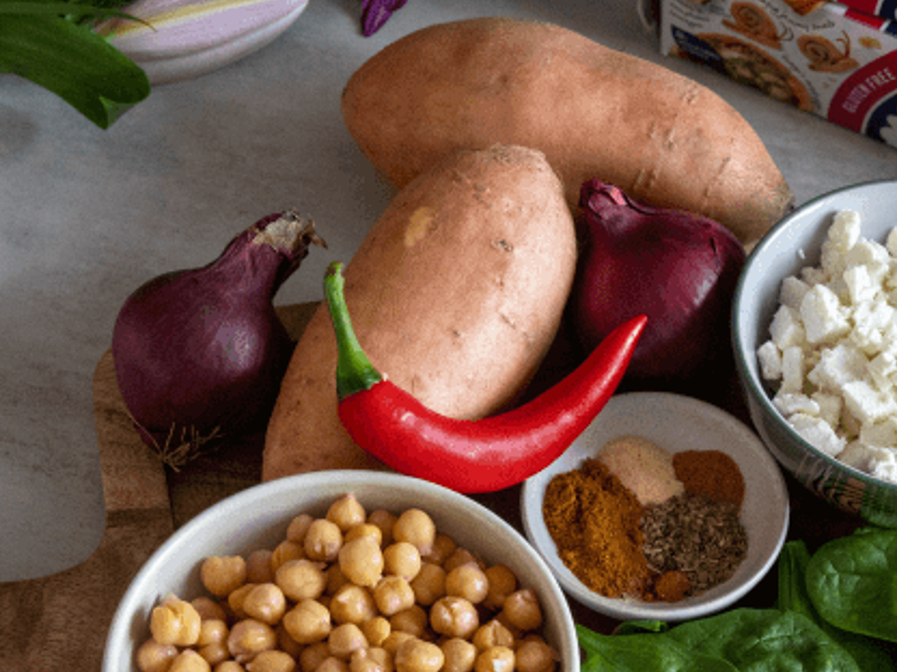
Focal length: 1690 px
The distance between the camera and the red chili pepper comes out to 48 centimetres.
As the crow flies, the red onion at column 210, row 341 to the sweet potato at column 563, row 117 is 14 centimetres.
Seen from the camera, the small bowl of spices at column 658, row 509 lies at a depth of 50 centimetres.
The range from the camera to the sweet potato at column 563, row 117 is 55 centimetres.
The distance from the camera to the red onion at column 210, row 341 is 49 centimetres.
